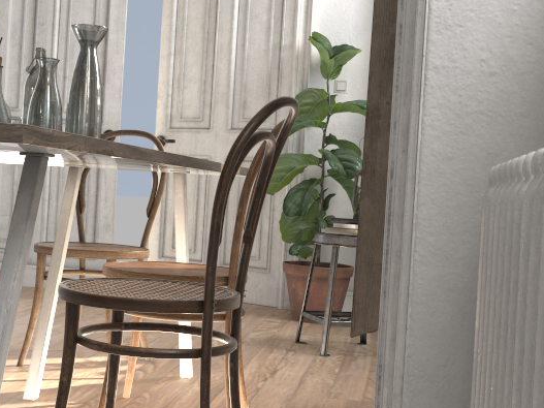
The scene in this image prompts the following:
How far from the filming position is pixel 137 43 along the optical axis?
4665cm

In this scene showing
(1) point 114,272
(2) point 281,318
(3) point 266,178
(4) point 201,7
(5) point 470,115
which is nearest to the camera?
(5) point 470,115

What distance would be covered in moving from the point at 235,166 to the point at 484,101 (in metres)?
0.68

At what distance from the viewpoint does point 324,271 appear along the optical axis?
4.93 m

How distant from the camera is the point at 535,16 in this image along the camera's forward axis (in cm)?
142

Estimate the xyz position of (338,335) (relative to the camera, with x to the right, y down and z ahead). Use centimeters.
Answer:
(33, 66, 465)

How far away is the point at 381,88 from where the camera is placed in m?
2.07

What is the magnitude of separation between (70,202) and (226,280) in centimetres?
74

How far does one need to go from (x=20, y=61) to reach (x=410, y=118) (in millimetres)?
4784

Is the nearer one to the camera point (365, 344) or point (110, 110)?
point (365, 344)

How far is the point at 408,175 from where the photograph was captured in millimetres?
1468

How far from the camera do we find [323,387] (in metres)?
3.36

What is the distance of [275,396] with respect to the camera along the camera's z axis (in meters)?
3.16

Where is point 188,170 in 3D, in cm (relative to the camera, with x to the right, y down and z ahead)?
(-27, -11, 295)

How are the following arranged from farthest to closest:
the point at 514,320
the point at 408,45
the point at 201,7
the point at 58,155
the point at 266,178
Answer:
the point at 201,7
the point at 266,178
the point at 58,155
the point at 408,45
the point at 514,320

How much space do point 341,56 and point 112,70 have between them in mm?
1566

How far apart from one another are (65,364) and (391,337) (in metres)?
0.86

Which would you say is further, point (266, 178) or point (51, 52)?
point (51, 52)

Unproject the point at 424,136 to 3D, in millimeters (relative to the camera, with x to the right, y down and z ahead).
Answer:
(236, -105, 1448)

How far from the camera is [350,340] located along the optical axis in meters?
4.51

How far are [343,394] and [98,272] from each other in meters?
1.08

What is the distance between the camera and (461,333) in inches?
56.8

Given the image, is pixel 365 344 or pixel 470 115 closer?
pixel 470 115
